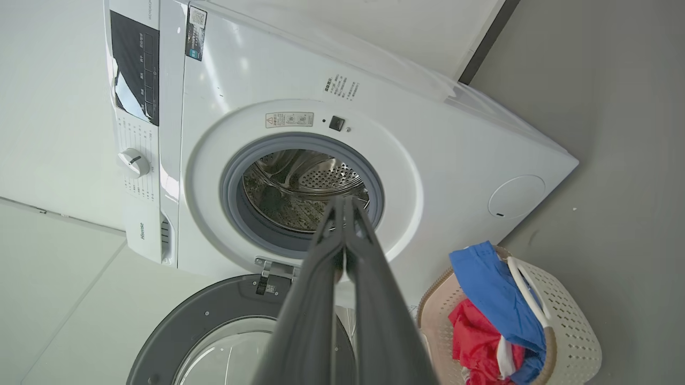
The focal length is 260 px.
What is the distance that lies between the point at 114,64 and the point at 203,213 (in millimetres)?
309

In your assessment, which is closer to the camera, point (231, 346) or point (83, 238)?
point (231, 346)

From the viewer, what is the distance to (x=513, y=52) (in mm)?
787

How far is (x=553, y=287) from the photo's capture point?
42.5cm

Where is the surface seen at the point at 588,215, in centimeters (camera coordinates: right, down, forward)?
(46.0, 4.7, 47.4)

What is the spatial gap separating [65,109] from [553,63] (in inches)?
66.72

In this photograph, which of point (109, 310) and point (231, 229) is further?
point (109, 310)

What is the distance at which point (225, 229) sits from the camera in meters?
0.612

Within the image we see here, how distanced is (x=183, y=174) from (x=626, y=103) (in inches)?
32.74

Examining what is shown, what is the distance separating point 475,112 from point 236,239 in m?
0.570

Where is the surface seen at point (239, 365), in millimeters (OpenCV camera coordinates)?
(-208, 364, 541)

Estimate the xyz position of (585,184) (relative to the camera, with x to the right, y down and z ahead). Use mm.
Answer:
(473, -10, 493)

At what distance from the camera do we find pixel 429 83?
21.47 inches

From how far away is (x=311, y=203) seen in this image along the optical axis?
0.956m

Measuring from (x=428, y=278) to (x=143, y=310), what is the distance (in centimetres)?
128.0

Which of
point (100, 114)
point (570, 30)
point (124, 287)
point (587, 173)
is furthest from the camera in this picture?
point (124, 287)

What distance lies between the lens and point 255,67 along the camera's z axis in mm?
383

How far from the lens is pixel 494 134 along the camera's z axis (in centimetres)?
44.9

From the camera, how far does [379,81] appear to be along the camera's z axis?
15.56 inches

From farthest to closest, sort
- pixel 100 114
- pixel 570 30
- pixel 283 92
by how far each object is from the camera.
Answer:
1. pixel 100 114
2. pixel 570 30
3. pixel 283 92

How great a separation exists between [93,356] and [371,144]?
139.0 centimetres

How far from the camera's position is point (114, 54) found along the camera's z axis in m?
0.390

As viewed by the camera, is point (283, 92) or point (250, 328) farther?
point (250, 328)
